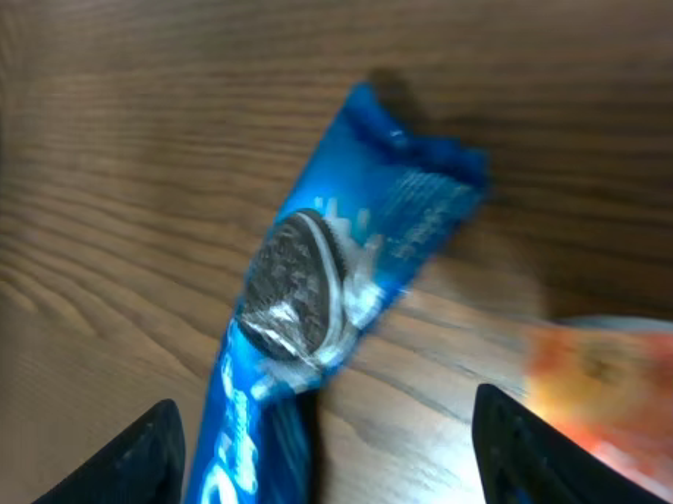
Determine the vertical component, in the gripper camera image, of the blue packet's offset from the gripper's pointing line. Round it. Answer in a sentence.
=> Moving 3 cm up aligns it.
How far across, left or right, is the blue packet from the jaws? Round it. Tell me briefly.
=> 2 cm to the right or so.
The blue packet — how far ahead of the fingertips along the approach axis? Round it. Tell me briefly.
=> About 6 cm.
